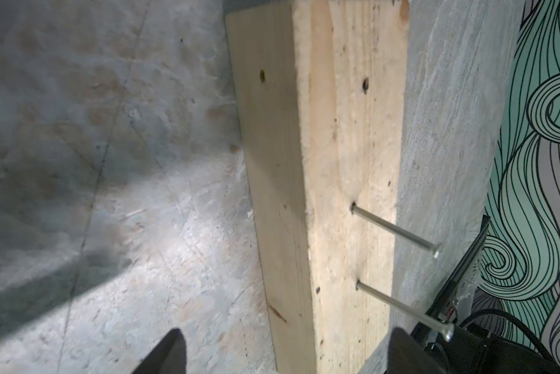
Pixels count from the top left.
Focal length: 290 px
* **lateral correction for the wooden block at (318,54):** right
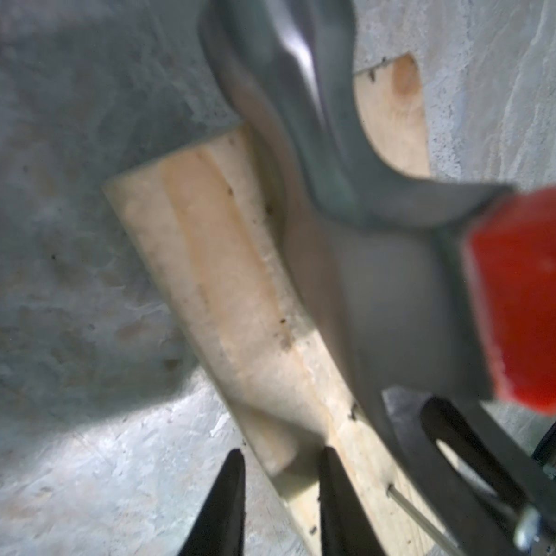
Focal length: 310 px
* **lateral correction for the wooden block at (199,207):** left
